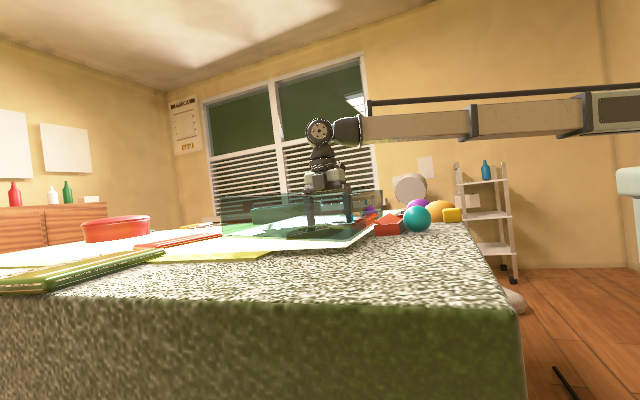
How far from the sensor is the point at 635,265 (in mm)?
2391

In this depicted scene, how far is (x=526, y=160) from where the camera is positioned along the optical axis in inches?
107.08

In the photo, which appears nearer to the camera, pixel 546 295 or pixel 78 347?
pixel 78 347

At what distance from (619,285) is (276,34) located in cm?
373.4

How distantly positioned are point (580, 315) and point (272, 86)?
3554 millimetres

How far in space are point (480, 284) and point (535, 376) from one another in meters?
1.427

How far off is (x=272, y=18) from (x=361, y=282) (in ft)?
10.547

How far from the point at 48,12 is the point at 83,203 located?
162.8 centimetres

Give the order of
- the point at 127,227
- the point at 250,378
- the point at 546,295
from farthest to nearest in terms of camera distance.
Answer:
the point at 546,295 → the point at 127,227 → the point at 250,378

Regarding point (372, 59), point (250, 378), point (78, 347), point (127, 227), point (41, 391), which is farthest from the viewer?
point (372, 59)

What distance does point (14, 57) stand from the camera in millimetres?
2794

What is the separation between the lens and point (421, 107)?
9.966 feet

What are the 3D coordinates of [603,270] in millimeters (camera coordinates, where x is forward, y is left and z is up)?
(2481, -2384, -593)

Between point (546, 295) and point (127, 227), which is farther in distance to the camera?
point (546, 295)

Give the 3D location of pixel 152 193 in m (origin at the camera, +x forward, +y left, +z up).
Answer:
(3.975, 2.257, 0.088)

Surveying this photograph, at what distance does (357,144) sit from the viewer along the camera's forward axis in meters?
0.739

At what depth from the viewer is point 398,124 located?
0.719 m

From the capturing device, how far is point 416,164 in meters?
3.086

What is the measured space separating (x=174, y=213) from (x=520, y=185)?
4.264 m

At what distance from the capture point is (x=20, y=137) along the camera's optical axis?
2733mm

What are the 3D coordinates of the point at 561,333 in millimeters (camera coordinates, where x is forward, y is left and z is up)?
(1607, -1316, -727)

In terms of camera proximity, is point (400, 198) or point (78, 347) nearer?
point (78, 347)

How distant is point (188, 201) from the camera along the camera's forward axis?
4.308m
